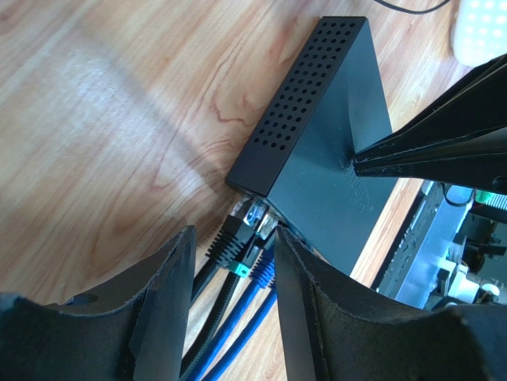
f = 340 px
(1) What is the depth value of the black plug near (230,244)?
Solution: 15.1 centimeters
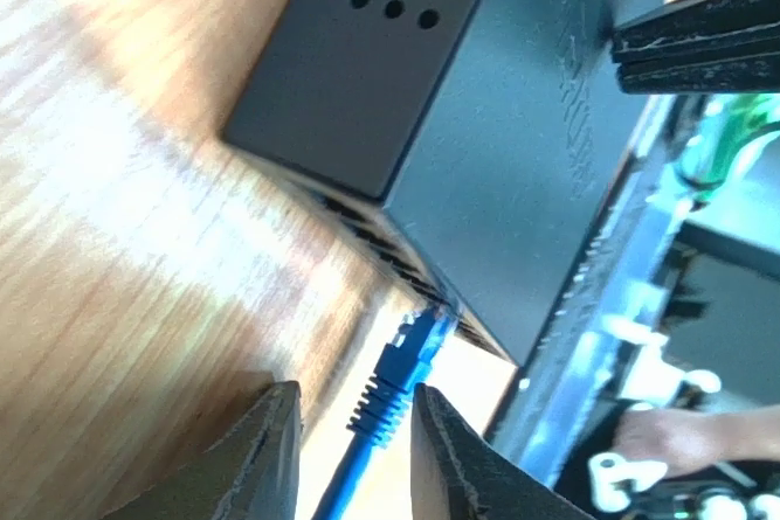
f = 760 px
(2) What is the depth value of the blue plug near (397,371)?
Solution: 16.2 centimeters
